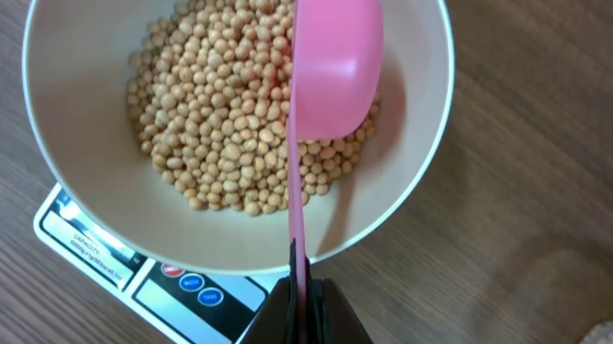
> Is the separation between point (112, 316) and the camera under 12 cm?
no
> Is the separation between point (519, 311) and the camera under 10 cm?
no
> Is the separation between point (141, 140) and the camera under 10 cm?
no
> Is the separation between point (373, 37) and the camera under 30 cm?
yes
